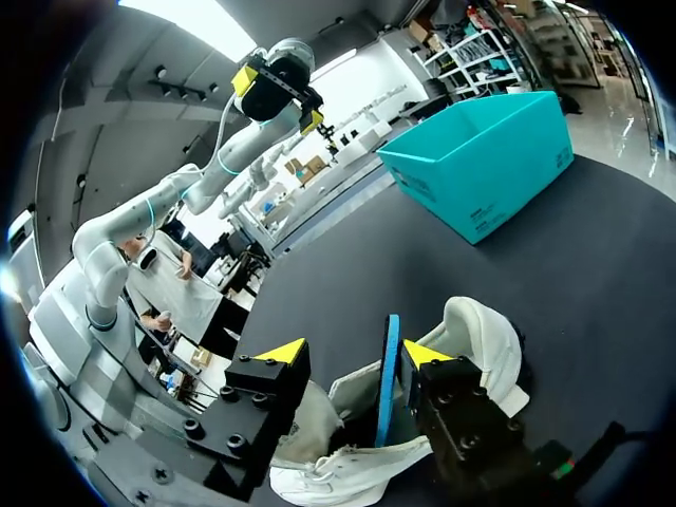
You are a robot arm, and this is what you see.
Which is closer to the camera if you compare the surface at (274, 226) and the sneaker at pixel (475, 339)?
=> The sneaker at pixel (475, 339).
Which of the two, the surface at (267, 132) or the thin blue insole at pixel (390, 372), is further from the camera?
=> The surface at (267, 132).
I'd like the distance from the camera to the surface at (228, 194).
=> 164.4 cm.
